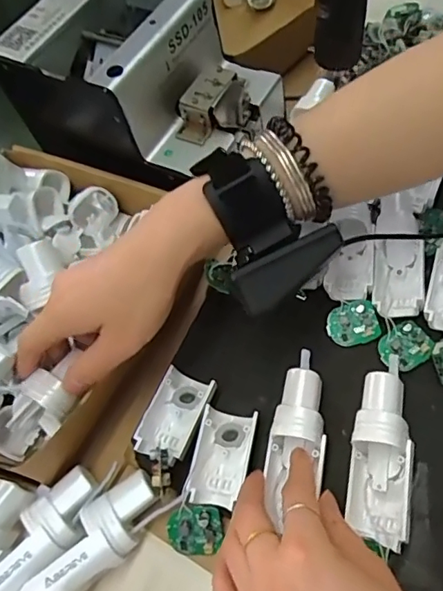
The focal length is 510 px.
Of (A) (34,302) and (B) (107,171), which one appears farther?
(B) (107,171)

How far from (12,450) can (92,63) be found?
0.289 m

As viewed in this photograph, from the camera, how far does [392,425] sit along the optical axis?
0.953ft

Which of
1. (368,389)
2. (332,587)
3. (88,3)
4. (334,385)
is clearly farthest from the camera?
(88,3)

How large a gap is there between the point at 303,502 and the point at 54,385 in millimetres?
167

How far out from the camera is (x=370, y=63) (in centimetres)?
45.5

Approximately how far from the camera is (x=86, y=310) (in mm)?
291

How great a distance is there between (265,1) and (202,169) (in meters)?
0.384

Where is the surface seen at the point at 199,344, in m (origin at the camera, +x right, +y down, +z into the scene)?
(-0.016, 0.035, 0.381)

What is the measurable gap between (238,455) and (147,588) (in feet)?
0.306

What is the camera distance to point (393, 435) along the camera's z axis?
0.288 m

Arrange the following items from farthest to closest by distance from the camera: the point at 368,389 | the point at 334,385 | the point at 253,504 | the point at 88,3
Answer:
the point at 88,3
the point at 334,385
the point at 368,389
the point at 253,504

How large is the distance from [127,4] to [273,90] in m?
0.142

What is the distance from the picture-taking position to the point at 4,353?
32.8 centimetres

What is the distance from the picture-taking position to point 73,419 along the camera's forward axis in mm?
341

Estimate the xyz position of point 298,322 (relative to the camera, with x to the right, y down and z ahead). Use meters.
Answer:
(0.055, 0.019, 0.364)

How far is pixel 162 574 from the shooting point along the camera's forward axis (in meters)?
0.324

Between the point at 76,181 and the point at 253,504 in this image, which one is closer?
the point at 253,504

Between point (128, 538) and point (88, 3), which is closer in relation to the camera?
point (128, 538)

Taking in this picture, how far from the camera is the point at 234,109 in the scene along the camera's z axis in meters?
0.390

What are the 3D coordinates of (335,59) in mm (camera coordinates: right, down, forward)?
(81, -167, 353)

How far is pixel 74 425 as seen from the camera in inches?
13.45

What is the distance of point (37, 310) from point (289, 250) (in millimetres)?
181
